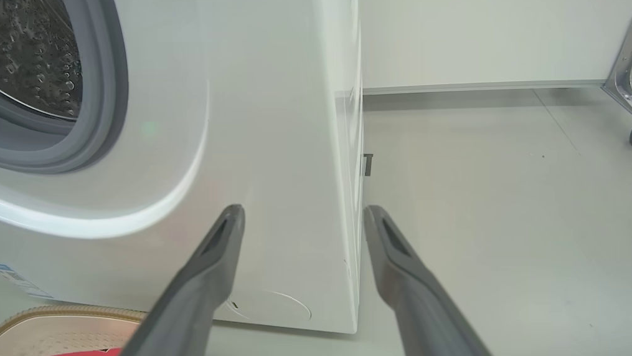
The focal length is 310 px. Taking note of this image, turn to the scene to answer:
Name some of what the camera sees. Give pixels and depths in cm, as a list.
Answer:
- washing machine (267,118): 18.6 cm

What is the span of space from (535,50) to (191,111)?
770 millimetres

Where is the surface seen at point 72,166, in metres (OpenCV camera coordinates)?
(-0.218, -0.010, 0.255)

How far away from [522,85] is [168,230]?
0.820 metres

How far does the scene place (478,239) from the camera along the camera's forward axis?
1.677ft

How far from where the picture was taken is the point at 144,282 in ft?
1.174

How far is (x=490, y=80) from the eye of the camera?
745 mm

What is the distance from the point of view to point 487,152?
678 millimetres

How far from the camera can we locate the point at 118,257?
12.67 inches

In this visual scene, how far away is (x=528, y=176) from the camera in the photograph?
611 millimetres

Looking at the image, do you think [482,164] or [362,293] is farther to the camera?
[482,164]

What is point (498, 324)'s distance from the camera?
40.4 centimetres

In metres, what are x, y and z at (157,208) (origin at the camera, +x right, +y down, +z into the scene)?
(-0.146, 0.028, 0.271)

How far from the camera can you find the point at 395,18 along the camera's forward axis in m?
0.677

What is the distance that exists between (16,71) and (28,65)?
0.075 feet

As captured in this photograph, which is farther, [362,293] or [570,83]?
[570,83]

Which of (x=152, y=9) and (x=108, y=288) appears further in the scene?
(x=108, y=288)

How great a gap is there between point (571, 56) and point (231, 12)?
818 millimetres
